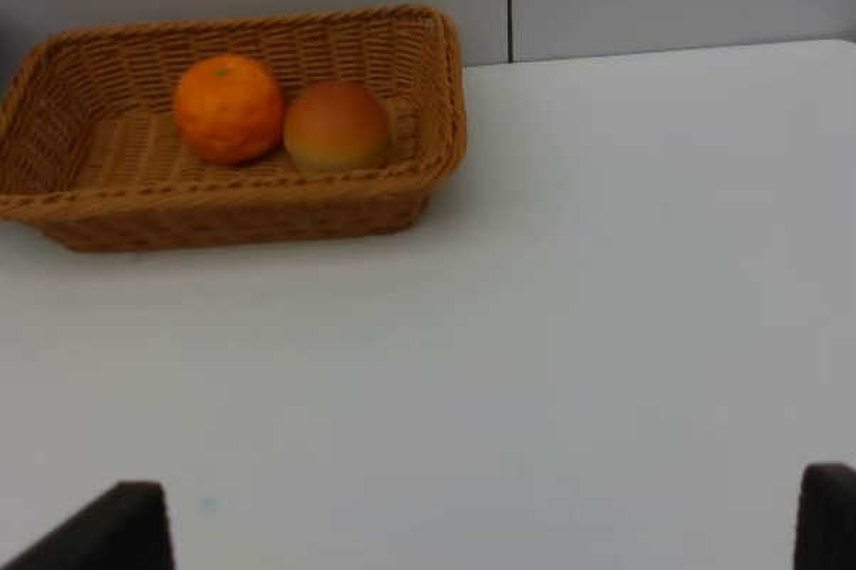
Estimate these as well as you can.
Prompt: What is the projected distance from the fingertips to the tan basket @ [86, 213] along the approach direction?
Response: Only counting the approach direction, the tan basket is forward of the fingertip plane by 14.5 inches.

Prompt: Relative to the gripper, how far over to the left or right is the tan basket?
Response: The TCP must translate sideways to align with the tan basket, by 8.3 inches left.

